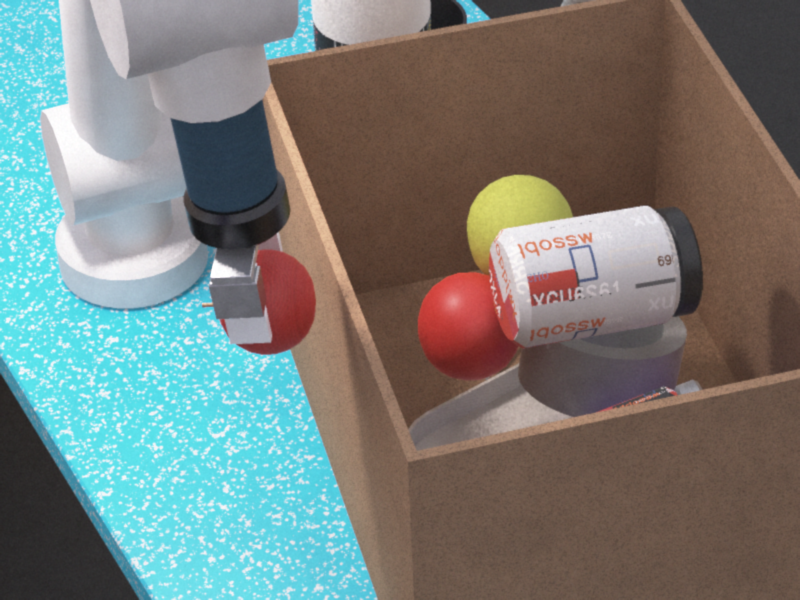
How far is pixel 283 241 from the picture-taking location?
5.190 feet

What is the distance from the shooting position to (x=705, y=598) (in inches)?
55.27

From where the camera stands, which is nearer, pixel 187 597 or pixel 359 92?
pixel 187 597

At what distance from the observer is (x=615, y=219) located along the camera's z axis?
1.431m

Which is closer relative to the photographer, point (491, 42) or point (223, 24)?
point (223, 24)

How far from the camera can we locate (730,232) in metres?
1.566

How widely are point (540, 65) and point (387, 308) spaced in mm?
216

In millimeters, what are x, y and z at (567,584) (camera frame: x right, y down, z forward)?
(99, 169, 1361)

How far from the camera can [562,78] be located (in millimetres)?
1625

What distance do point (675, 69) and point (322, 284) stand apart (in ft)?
1.092

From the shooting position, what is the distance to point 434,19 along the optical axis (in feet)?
6.174

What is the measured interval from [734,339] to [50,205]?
554 millimetres

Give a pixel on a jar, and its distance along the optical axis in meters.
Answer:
(594, 274), 1.409 meters

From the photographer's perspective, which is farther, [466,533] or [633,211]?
[633,211]

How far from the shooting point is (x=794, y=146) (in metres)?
3.329

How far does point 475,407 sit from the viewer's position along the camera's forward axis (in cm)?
159.8

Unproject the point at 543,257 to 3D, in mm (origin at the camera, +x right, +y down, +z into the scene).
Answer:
(88, -26, 1406)

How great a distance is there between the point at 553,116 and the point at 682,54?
0.108 meters
